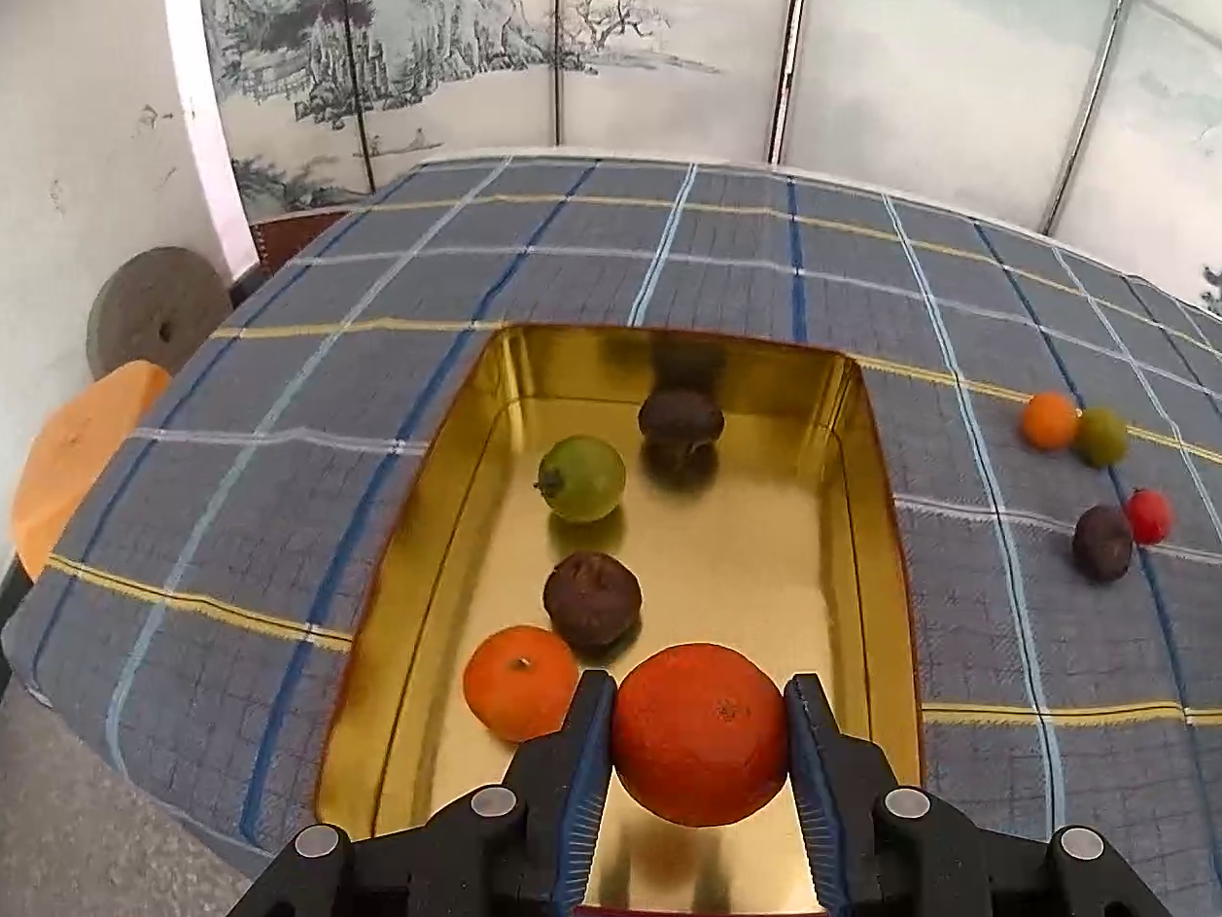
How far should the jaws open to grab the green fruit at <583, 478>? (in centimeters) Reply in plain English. The green fruit at <583, 478> measures 3.6cm across.
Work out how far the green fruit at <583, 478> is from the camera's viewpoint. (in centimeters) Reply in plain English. Seen from the camera, the green fruit at <583, 478> lies at a depth of 23.3cm.
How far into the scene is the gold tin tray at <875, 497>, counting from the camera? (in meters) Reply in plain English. Relative to the camera, the gold tin tray at <875, 497> sits at a depth of 0.227m.
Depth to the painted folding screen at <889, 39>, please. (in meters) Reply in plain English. In this image, the depth of the painted folding screen at <889, 39> is roughly 0.626m.
